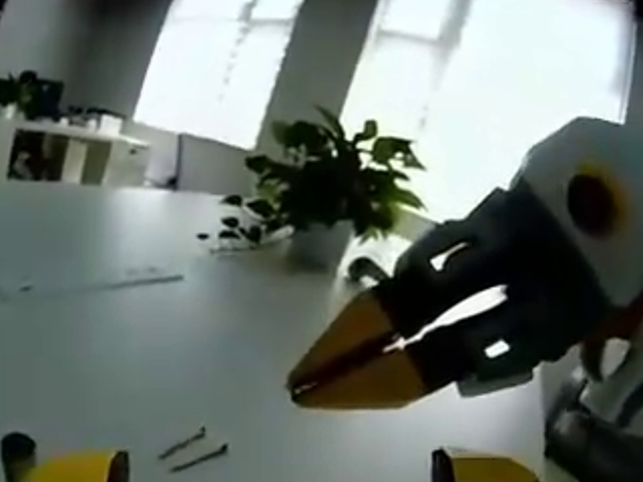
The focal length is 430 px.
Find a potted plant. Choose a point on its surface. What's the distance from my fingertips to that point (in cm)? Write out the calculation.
Where the fingertips would meet: at (284, 466), depth: about 11.6 cm
Potted plant: at (334, 187), depth: about 91.0 cm
Ahead = object depth - fingertip depth = 91.0 - 11.6 = 79.4 cm
Right of the fingertips: about 13.1 cm
Down from the fingertips: about -23.1 cm
Straight-line distance = sqrt(ahead^2 + right^2 + down^2) = sqrt(79.4^2 + 13.1^2 + (-23.1)^2) = 83.7 cm
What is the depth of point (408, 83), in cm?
248.4
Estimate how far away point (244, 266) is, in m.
0.805
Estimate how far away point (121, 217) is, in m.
0.863
